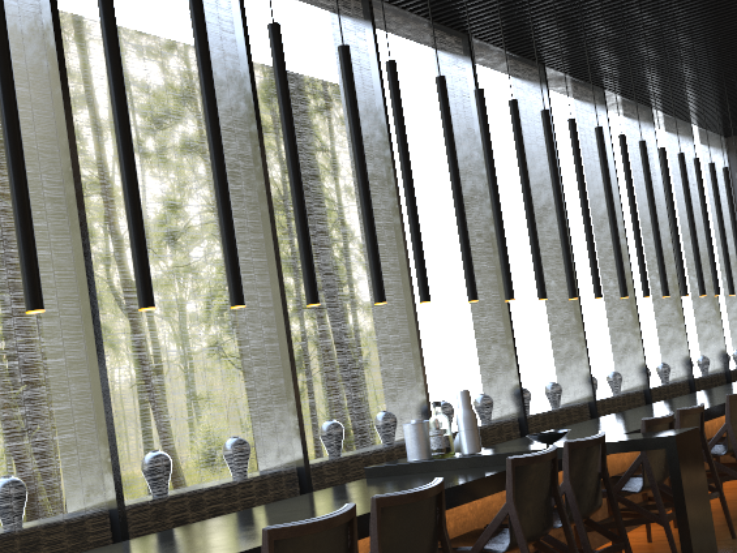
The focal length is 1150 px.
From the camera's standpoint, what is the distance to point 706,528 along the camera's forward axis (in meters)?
5.52

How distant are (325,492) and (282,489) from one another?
909 millimetres

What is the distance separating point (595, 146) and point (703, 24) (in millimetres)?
2215

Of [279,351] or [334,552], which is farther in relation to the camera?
[279,351]

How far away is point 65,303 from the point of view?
5.65m

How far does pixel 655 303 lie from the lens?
12.5 metres

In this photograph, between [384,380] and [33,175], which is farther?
[384,380]

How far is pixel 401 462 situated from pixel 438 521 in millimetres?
2175

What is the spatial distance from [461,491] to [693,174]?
1038 cm

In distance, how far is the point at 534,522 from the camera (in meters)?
4.77

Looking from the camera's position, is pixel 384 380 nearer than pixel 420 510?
No

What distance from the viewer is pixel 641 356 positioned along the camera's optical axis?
11.8m

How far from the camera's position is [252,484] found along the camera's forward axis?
6.40m

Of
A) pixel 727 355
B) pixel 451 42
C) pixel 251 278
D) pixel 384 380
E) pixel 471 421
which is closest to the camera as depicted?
pixel 471 421

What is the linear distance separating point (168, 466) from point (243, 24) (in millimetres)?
2708

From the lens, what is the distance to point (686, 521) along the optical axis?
210 inches

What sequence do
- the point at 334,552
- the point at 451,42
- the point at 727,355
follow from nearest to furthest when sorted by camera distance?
1. the point at 334,552
2. the point at 451,42
3. the point at 727,355

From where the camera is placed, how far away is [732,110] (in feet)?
46.2

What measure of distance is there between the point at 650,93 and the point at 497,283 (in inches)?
167

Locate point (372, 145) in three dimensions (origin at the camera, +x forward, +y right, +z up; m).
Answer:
(8.11, 0.03, 0.91)

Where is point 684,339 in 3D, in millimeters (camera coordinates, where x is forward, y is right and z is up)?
(13069, 3611, -723)

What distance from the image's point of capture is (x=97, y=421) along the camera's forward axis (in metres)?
5.54

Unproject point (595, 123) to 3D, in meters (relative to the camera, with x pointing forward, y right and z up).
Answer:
(12.10, 2.38, 1.60)
